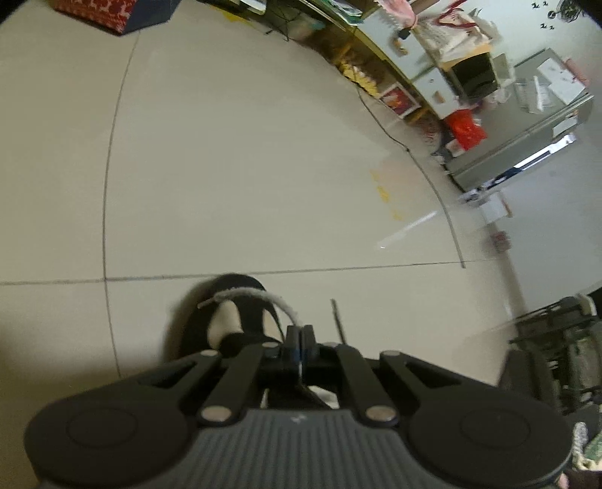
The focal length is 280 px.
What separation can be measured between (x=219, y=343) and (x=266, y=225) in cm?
18.5

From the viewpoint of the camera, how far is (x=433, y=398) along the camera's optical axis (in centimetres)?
6.3

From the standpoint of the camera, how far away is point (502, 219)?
9.289 ft

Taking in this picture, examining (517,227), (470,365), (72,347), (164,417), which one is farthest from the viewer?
(517,227)

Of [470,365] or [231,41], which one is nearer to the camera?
[231,41]

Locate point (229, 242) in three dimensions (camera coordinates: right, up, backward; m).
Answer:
(-0.076, 0.024, -0.298)

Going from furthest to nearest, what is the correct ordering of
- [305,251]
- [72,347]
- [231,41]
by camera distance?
[231,41]
[305,251]
[72,347]

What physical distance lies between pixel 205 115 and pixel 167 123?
0.07 metres

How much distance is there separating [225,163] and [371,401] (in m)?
0.34

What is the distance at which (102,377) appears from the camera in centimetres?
16.2

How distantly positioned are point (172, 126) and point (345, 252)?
31.6 cm

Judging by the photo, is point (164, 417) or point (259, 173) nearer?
point (164, 417)

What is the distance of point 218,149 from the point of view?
0.34 meters

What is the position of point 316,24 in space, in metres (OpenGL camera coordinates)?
(0.068, 0.931, -0.794)

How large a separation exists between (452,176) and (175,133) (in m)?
2.05

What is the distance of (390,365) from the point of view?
84 millimetres

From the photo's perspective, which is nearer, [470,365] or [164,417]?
[164,417]

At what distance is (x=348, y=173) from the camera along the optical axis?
576 mm

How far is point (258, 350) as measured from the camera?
0.10 metres

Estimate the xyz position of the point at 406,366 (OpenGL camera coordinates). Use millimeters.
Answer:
(36, -34, -86)

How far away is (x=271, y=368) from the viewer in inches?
3.63

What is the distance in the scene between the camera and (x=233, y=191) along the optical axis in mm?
332

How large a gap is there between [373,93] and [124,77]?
4.130 ft
